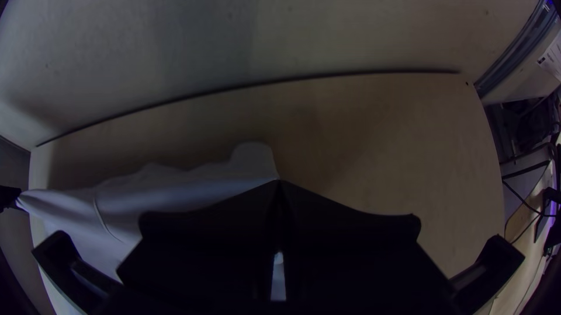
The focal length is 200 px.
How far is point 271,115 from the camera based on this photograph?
0.211m

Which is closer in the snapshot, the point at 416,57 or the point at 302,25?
the point at 302,25

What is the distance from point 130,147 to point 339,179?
256 millimetres

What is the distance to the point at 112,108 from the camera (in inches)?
9.24

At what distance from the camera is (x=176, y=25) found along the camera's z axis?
0.146 m

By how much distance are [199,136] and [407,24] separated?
0.852 ft

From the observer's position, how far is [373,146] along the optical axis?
19.3 centimetres

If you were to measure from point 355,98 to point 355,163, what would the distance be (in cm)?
7.3

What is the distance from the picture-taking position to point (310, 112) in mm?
210

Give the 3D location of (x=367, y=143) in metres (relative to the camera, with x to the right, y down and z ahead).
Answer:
(0.091, 0.010, 0.194)

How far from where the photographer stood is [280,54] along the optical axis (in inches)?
7.93

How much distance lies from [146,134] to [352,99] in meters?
0.253

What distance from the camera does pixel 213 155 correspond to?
201 millimetres

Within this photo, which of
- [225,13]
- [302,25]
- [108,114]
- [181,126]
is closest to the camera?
[225,13]

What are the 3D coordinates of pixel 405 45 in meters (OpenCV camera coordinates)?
(0.151, -0.105, 0.188)

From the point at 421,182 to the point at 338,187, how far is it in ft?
0.325

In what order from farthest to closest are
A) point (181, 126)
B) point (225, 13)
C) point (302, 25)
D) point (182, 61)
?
point (181, 126) → point (182, 61) → point (302, 25) → point (225, 13)

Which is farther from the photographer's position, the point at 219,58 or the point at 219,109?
the point at 219,109

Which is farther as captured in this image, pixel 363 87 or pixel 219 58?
pixel 363 87

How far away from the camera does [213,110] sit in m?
0.218

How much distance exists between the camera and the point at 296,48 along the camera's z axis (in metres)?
0.196

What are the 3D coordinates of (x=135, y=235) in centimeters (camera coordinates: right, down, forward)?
(-12.5, 8.9, 12.3)

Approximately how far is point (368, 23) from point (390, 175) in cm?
15.5
